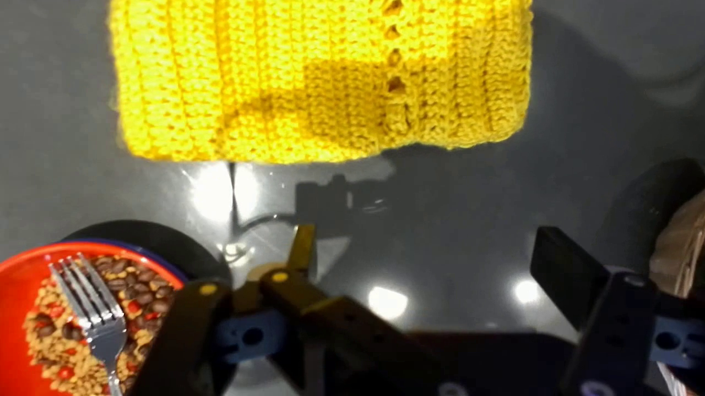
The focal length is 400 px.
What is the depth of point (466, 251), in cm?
30.9
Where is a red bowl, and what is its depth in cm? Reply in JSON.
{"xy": [16, 308], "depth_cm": 24.8}
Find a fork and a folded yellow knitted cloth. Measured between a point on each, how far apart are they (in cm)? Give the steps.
Fork: pixel (105, 336), depth ~ 25.5 cm
Folded yellow knitted cloth: pixel (319, 82), depth ~ 26.2 cm
Gap in the image plane ~ 21.1 cm
Depth gap = 26.2 - 25.5 = 0.7 cm
Total distance = sqrt(gap in the image plane**2 + depth gap**2) = sqrt(21.1**2 + 0.7**2) = 21.1 cm
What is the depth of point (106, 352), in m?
0.255
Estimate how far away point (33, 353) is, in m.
0.259
